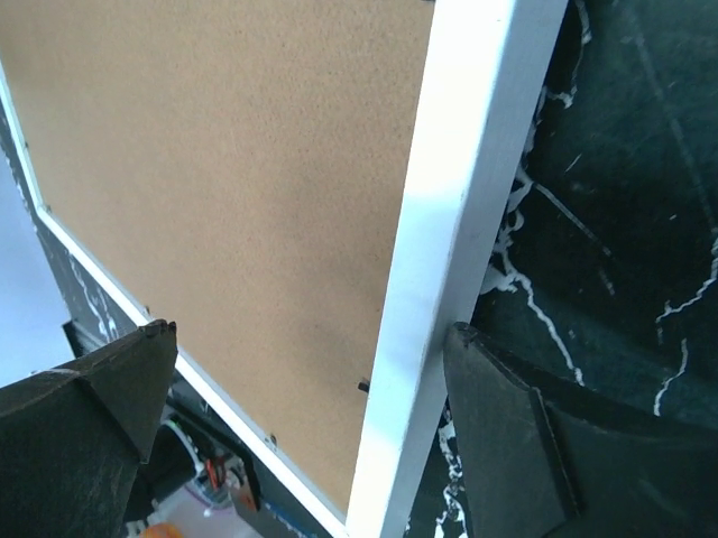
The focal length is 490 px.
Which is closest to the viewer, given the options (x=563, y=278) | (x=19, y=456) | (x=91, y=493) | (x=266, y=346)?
(x=19, y=456)

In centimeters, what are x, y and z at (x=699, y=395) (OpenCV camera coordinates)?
(10.1, 3.8, 15.0)

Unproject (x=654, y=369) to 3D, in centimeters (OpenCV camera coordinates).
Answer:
(9.2, 3.1, 15.6)

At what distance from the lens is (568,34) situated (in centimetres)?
13.5

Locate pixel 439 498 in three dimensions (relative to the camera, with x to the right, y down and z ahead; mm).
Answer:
(41, 119, 253)

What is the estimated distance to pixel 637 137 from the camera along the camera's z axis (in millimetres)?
135

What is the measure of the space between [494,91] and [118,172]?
0.878 feet

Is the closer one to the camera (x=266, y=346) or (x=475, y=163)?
(x=475, y=163)

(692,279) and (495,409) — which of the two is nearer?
(495,409)

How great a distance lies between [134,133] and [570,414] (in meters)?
0.270

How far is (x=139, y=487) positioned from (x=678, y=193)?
1.457ft

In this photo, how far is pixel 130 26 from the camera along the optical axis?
0.758ft

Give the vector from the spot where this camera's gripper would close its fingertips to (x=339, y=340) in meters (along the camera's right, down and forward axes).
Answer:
(0.009, 0.012, 0.061)

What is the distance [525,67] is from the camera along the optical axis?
116 millimetres

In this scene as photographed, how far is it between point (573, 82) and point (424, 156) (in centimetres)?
5.1

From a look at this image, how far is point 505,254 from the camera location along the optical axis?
17.4 cm

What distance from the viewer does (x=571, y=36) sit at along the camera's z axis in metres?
0.135

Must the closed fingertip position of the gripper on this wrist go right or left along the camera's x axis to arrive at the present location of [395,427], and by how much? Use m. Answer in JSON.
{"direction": "right", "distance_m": 0.030}

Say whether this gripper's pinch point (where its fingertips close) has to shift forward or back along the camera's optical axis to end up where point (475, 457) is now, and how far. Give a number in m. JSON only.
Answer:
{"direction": "back", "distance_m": 0.034}

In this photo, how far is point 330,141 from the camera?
0.171 meters

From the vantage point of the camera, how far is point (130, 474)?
0.368 ft

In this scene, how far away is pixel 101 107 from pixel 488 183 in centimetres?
25.7

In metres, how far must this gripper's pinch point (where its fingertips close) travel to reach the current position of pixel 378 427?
0.058

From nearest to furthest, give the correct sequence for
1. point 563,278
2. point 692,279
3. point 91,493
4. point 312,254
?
point 91,493 → point 692,279 → point 563,278 → point 312,254

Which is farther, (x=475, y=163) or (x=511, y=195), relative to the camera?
(x=511, y=195)

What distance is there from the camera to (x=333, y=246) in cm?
19.0

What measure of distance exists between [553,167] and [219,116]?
0.137 meters
